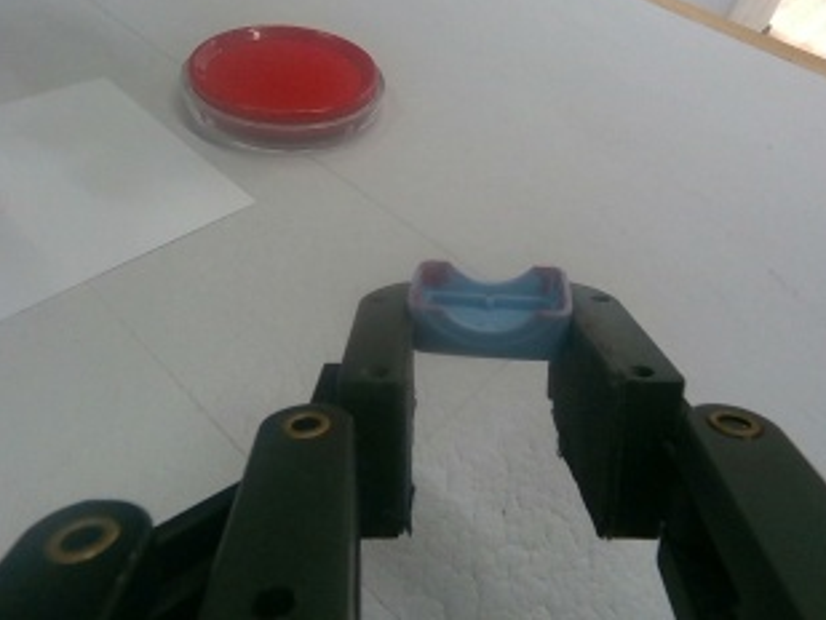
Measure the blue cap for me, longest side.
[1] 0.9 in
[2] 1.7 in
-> [1]
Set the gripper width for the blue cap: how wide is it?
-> 0.4 in.
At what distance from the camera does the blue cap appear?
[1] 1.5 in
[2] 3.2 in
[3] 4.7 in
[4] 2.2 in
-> [2]
